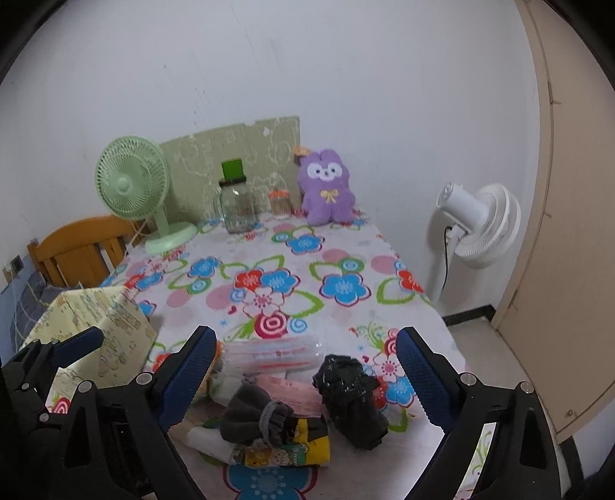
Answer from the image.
Comparing the yellow cartoon cloth at pixel (304,448) and the crumpled black bag at pixel (352,396), the smaller distance from the camera belongs to the yellow cartoon cloth.
The z-distance from the camera to the spot at (278,109) is 55.5 cm.
In camera coordinates, the spot at (125,332) has a depth of 22.6 cm.
The z-distance from the camera to the spot at (318,445) is 15.3 cm.
Taking the spot at (206,347) as the reference, the spot at (470,231) is farther away by 49.0 cm.
The z-distance from the camera to the spot at (346,285) is 37.4 cm.
A string stretched from the crumpled black bag at pixel (352,396) to the yellow cartoon cloth at pixel (304,448) would measure 6.3 cm.
